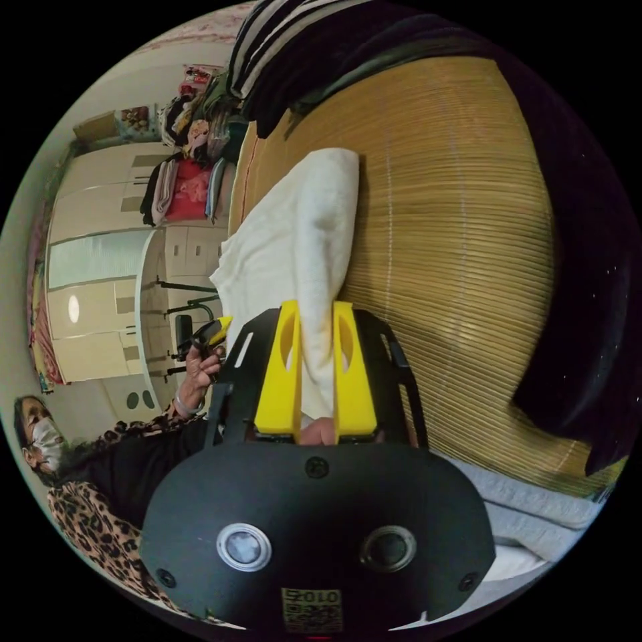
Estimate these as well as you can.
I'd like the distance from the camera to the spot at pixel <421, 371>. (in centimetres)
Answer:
About 15.7 cm
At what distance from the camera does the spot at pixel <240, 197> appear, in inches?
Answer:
About 17.8 in
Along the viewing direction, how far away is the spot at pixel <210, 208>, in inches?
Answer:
About 47.0 in
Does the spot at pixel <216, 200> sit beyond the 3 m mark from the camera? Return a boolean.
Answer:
False
